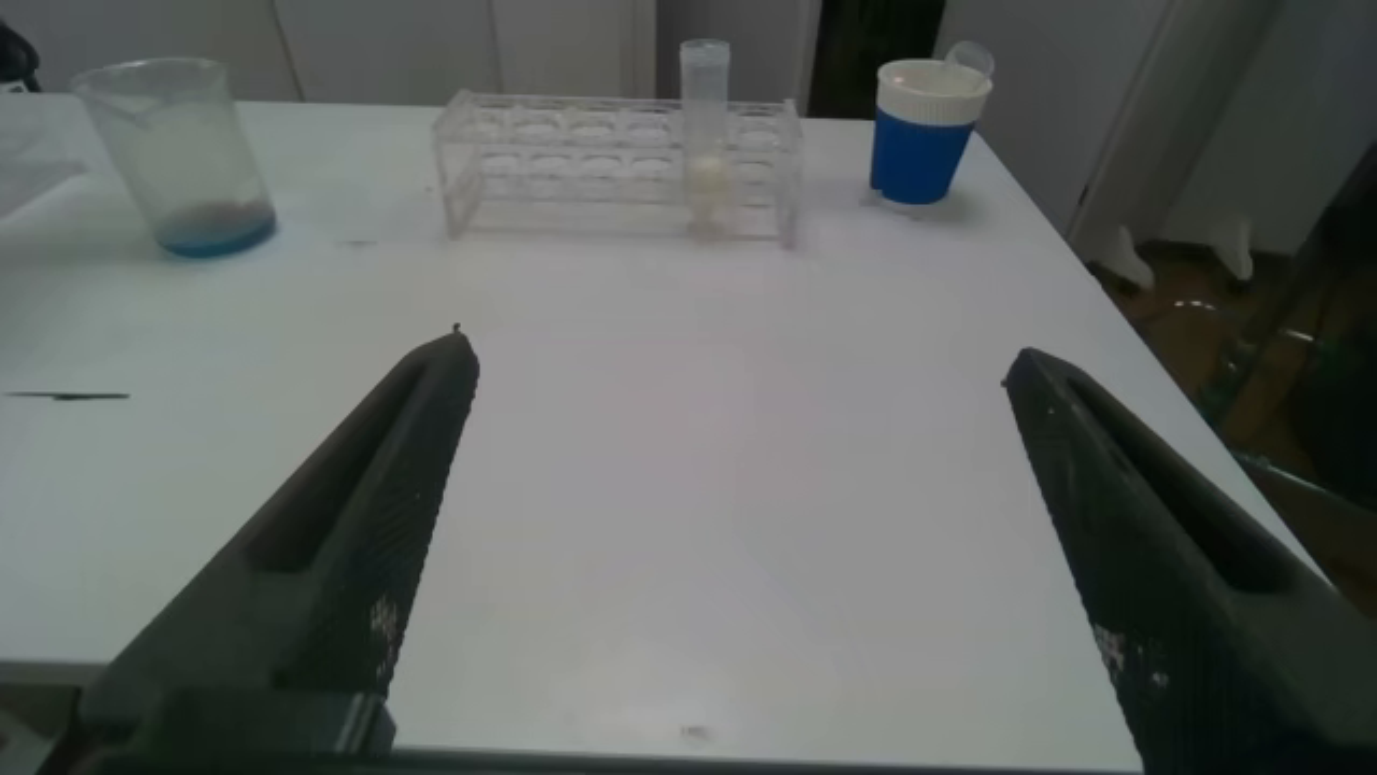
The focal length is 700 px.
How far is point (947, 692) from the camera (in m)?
0.250
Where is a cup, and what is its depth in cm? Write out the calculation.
Position in the image: (160, 106)
Edge pixels: (142, 62), (209, 255)
Size in the image = sqrt((209 - 142)^2 + (255 - 62)^2) = 204 px
Physical size: about 12.0 cm
Distance from the camera = focal length * physical size / size in the image = 700 * 12.0 / 204 = 41.2 cm
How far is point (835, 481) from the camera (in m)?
0.322
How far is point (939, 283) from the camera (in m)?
0.449
